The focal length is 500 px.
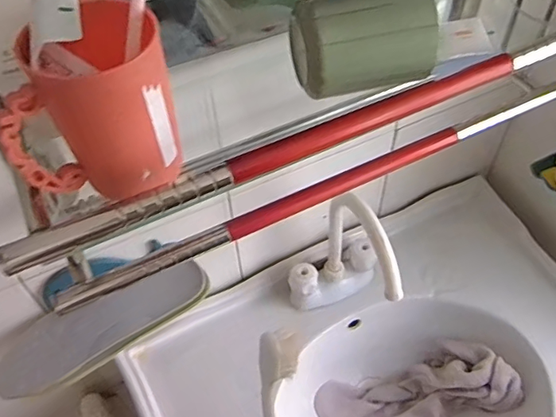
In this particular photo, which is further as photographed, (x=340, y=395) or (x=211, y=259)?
(x=340, y=395)

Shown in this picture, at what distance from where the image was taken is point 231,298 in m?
0.769

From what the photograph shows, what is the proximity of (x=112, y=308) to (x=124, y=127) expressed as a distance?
0.315 m

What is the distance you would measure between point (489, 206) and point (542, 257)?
0.387ft

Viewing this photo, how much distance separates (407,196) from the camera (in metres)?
0.814

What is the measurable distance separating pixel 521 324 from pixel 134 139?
695 millimetres

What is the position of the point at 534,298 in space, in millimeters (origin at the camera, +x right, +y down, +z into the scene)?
(410, 143, 793)

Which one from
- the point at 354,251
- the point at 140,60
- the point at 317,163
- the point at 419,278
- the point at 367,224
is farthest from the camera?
the point at 419,278

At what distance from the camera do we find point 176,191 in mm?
333

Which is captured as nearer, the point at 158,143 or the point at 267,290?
the point at 158,143

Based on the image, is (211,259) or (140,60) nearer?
(140,60)

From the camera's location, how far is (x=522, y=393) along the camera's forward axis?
2.330ft

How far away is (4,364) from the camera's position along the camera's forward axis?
0.561 m

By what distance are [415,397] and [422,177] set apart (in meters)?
0.353

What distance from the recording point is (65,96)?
1.016 ft

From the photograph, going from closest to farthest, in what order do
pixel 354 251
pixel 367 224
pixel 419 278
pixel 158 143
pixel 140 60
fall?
pixel 140 60, pixel 158 143, pixel 367 224, pixel 354 251, pixel 419 278

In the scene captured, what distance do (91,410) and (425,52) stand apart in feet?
2.263

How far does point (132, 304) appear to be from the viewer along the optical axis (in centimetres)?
58.8

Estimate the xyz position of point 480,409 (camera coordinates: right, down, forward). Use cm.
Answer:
(30.4, 30.2, 73.9)

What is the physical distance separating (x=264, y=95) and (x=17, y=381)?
49.4 cm

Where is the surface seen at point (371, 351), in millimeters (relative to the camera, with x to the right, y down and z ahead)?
(160, 244, 847)

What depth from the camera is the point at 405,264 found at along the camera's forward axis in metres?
0.863

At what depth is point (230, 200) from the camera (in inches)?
24.95
